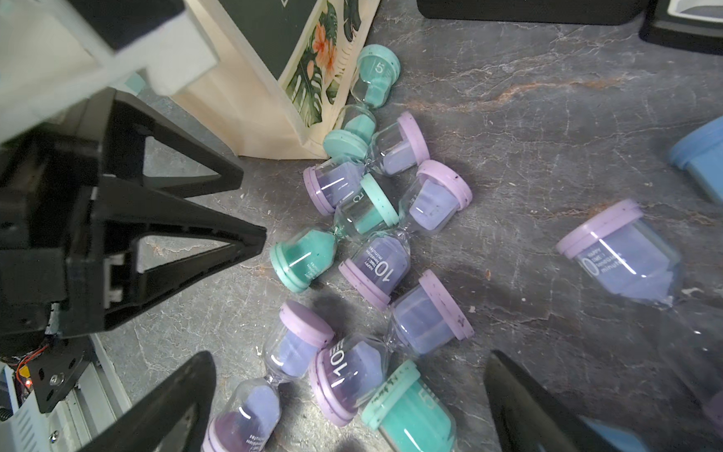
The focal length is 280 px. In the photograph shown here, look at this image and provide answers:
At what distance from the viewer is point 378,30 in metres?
0.323

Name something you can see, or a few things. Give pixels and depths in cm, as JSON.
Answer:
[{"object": "purple hourglass", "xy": [261, 396], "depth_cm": 19.6}]

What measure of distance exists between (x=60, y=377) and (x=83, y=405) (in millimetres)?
41

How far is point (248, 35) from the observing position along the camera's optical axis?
0.183 m

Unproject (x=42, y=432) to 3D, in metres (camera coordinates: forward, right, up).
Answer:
(0.282, -0.333, -0.201)

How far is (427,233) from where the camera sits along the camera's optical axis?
0.735 ft

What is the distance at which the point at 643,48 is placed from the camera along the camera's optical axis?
0.704ft

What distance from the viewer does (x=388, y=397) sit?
156mm

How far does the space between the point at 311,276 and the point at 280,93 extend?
0.455 ft

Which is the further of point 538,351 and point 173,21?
point 538,351

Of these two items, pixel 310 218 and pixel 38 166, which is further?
pixel 310 218

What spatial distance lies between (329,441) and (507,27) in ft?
1.185

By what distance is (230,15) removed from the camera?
168 millimetres

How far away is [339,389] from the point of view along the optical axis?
0.555ft

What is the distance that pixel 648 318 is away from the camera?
0.165m

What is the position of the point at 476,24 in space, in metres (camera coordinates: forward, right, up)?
(0.276, 0.115, 0.190)

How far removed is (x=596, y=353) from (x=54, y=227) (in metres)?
0.267

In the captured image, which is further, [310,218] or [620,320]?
[310,218]
